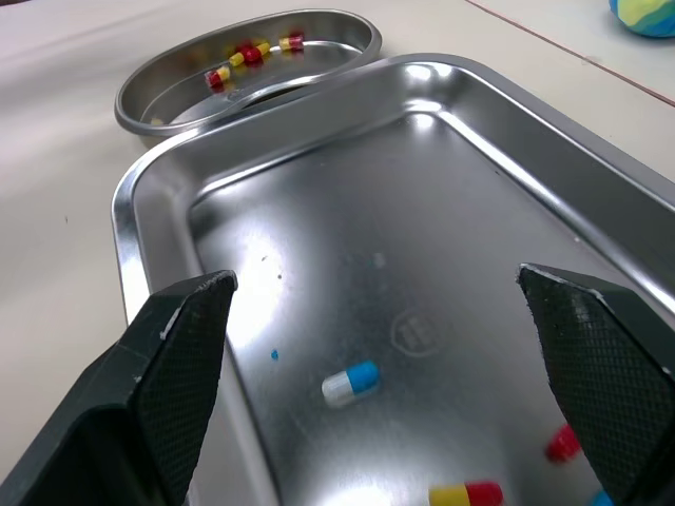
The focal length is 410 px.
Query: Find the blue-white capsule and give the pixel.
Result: 350,383
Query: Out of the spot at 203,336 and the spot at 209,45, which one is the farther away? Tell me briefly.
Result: The spot at 209,45.
